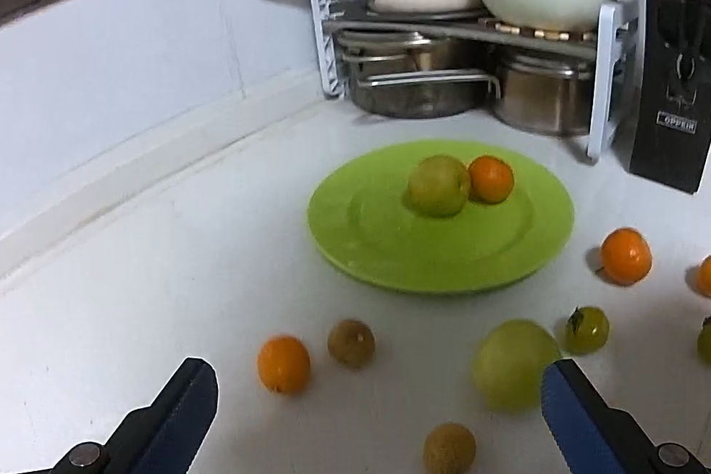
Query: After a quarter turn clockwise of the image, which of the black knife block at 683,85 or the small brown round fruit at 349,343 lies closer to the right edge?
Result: the black knife block
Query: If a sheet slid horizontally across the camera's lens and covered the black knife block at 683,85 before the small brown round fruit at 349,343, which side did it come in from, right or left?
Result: right
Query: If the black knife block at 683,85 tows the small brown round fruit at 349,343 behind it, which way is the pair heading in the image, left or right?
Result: right
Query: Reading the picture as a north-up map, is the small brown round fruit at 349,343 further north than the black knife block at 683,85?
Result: no
